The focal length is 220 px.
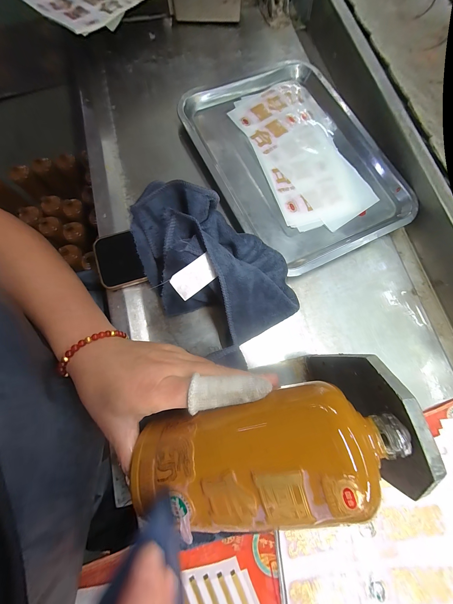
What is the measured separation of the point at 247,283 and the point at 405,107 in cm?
41.1

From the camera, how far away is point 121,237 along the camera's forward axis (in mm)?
298

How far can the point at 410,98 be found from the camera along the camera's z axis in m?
0.355

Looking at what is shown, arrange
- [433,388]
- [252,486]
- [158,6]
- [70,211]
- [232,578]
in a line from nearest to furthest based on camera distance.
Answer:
[252,486] → [232,578] → [433,388] → [158,6] → [70,211]

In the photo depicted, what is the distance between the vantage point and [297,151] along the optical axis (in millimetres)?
355

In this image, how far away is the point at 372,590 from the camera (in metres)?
0.218

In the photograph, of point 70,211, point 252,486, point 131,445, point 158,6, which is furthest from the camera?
point 70,211

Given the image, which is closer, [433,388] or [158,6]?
[433,388]

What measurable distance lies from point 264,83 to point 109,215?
14.34 inches

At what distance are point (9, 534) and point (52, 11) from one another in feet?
1.949

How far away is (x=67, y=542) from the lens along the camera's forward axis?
0.165 meters

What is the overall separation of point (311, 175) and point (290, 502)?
39.9 cm

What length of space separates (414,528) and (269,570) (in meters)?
0.159

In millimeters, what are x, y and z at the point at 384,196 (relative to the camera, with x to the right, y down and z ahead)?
(250, -167, 342)

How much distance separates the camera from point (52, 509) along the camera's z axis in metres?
0.154

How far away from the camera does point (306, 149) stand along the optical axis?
0.357 meters

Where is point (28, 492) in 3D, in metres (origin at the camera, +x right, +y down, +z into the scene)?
(-0.129, 0.124, 0.141)

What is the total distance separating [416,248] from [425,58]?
0.362m

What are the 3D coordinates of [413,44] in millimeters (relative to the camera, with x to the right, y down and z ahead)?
(347, -478, 403)

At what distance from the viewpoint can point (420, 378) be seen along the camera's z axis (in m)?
0.282

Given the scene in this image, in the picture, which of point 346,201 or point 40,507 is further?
point 346,201

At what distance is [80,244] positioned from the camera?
819 mm
